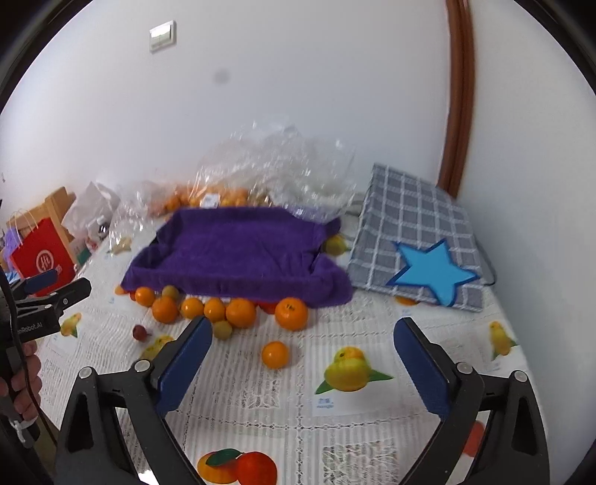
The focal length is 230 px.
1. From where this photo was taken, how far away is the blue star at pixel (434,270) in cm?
33.1 centimetres
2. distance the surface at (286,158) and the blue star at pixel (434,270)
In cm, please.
37.6 centimetres
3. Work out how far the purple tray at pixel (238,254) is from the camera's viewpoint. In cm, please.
39.9 centimetres
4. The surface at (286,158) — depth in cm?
47.7 centimetres
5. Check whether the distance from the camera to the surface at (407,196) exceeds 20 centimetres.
yes
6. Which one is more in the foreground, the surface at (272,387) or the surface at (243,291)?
the surface at (272,387)
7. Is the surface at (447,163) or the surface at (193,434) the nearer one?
the surface at (193,434)
